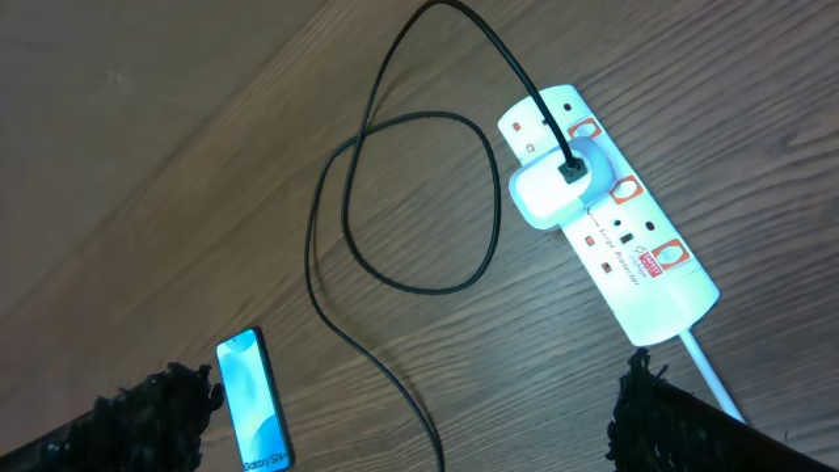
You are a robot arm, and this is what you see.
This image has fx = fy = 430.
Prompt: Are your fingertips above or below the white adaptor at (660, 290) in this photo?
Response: below

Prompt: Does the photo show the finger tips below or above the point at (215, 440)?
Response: above

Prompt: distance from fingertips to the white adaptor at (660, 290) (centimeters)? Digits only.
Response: 25.6

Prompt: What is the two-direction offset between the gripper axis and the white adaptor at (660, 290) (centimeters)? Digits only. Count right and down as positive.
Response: 16.6, 8.4

